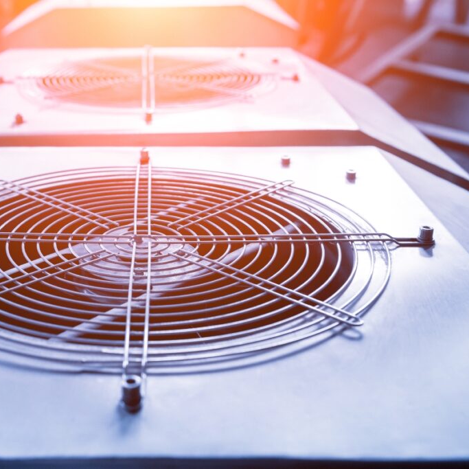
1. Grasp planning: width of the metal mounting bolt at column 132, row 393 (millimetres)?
About 13 mm.
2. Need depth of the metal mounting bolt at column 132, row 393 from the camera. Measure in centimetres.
67.1 cm.
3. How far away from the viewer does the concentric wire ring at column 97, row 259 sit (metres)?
Close to 0.842 m.
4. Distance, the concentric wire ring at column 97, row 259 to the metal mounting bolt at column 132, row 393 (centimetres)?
Around 19.4 cm, point to point.
